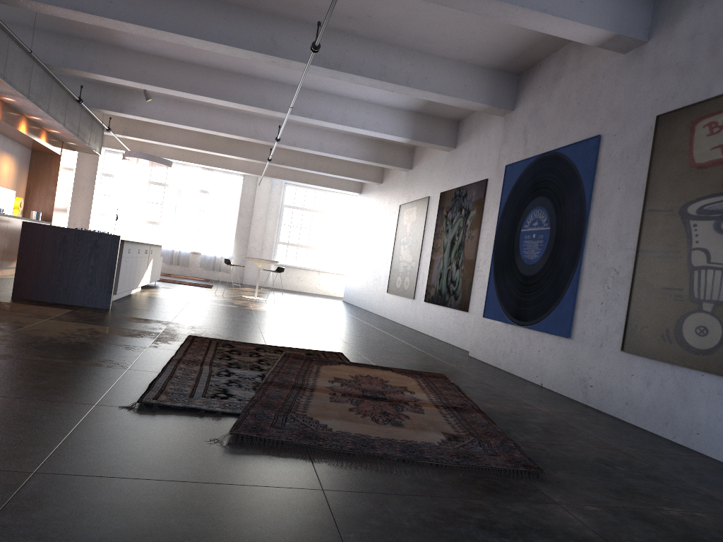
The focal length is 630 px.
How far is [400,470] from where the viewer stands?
305 centimetres

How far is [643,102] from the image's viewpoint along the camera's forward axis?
5.79 metres

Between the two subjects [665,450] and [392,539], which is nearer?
[392,539]

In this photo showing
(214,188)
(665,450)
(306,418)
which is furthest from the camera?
(214,188)

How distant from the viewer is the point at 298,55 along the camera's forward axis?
7.92 metres

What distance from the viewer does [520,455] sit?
3.55 metres

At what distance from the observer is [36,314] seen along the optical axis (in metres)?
6.60

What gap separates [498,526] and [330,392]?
7.39ft

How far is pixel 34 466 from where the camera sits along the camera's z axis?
2405 millimetres

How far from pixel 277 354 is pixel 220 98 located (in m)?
6.01

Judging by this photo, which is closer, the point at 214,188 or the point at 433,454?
the point at 433,454

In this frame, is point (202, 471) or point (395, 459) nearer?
point (202, 471)

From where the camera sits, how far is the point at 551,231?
710 cm

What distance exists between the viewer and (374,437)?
348cm

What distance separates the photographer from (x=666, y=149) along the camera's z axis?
5.36m

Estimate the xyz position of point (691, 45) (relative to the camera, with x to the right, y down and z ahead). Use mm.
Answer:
(2550, -2012, 5258)

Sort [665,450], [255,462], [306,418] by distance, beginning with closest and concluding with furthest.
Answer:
[255,462] → [306,418] → [665,450]

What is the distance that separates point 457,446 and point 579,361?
10.0 feet

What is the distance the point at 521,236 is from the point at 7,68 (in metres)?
6.99

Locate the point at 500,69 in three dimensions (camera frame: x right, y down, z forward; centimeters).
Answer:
(153, -294, 854)

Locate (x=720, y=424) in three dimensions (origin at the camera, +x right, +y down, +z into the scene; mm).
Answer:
(2336, 983, 4391)

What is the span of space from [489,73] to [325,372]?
17.0ft

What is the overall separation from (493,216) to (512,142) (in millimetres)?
1033
